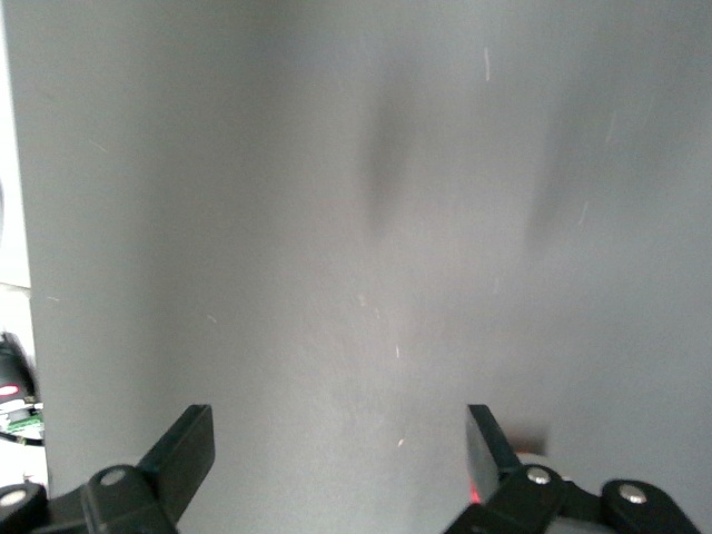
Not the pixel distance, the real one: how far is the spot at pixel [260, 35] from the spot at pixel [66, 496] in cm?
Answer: 24.0
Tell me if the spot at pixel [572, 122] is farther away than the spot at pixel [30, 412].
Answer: no
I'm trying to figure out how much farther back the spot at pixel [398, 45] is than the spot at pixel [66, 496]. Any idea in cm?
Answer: 12.9
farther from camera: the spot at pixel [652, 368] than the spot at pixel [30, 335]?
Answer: no
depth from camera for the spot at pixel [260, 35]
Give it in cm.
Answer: 24.8
